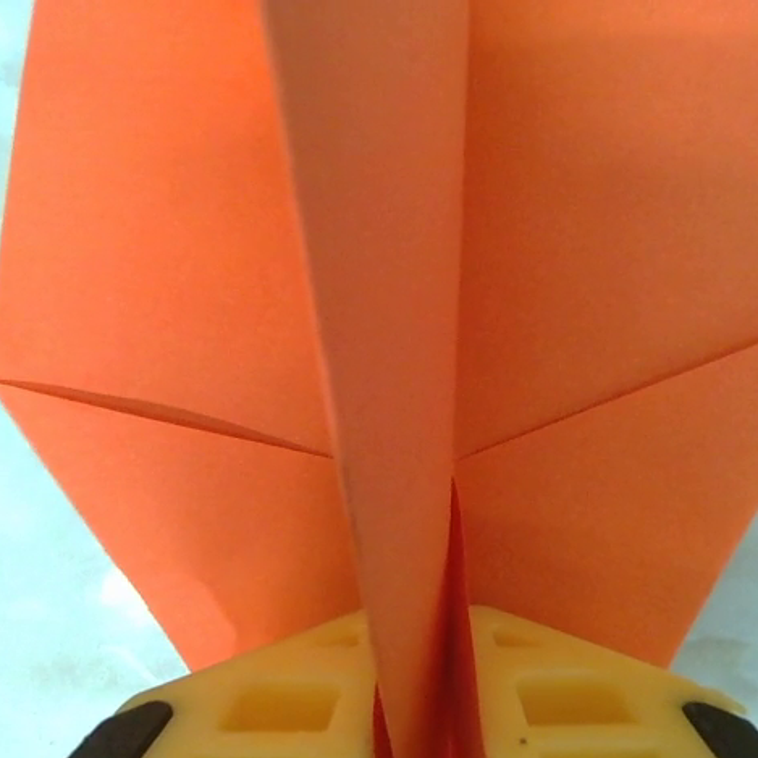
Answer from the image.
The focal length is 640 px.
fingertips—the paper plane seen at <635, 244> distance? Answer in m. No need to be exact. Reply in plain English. Measured from the fingertips, the paper plane seen at <635, 244> is 0.06 m away.
